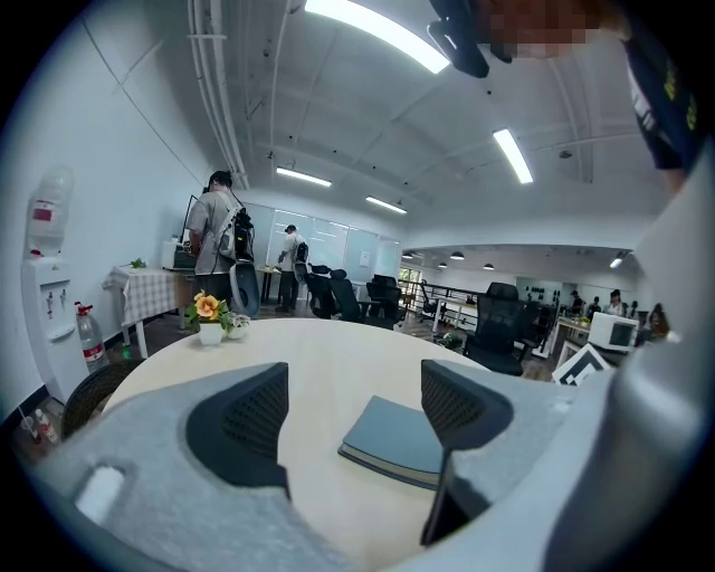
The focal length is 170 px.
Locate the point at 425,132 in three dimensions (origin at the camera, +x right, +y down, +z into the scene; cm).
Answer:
(122.9, -269.4, 232.1)

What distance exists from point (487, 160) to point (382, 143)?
217.8 cm

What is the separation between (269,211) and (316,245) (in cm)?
153.0

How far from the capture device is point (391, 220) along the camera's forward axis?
5490mm

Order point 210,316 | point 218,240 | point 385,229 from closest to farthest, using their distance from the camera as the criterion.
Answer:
point 210,316
point 218,240
point 385,229

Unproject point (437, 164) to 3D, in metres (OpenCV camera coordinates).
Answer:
(1.688, -2.456, 2.924)

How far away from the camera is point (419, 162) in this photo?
3228 millimetres

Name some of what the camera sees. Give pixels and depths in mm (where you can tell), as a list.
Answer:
- notebook (391, 441)
- small flower pot (210, 317): 356 mm

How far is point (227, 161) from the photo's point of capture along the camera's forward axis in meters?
2.204

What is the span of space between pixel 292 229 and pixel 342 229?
1.866m

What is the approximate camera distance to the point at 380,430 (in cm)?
22.0

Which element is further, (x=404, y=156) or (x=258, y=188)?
(x=258, y=188)

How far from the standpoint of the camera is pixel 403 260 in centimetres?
568.6

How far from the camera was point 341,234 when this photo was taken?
482.2cm

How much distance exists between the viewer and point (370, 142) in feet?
9.459

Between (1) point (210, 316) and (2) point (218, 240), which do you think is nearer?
(1) point (210, 316)

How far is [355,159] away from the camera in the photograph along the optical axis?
3.463 meters

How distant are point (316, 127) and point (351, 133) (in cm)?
69.0
